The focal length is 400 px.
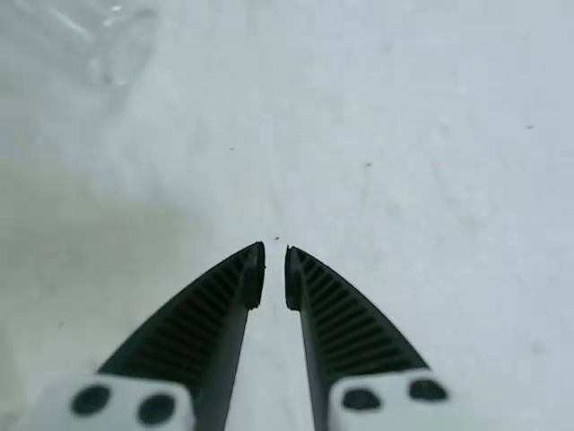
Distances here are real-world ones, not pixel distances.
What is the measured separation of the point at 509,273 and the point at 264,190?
12.7 centimetres

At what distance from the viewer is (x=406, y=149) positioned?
19.0 centimetres

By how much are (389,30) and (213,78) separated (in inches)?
3.30

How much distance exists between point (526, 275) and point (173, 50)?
19.5 cm

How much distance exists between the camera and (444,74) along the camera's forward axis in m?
0.191

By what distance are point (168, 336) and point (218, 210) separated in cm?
9.2

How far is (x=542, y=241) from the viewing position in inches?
7.88

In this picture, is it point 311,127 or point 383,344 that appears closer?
point 383,344

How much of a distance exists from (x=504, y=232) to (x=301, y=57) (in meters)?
0.127

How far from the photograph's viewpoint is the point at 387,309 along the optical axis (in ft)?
0.627

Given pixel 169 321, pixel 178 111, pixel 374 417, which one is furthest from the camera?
pixel 178 111

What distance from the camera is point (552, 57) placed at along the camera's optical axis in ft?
0.652

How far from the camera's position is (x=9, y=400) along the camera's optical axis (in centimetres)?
17.4

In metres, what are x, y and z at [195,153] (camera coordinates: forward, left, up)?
(0.177, 0.044, 0.027)

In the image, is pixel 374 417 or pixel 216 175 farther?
pixel 216 175

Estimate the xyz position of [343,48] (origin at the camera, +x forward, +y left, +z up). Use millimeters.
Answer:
(185, -22, 76)

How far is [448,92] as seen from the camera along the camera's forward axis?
0.192 metres

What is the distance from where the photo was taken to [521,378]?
202mm

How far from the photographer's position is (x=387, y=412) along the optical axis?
72 mm

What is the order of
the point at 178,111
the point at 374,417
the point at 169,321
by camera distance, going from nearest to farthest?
the point at 374,417
the point at 169,321
the point at 178,111

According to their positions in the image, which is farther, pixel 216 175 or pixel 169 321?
pixel 216 175

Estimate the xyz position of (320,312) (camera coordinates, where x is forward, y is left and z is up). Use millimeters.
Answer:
(106, -6, -25)

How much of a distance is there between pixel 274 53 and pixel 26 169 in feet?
0.382
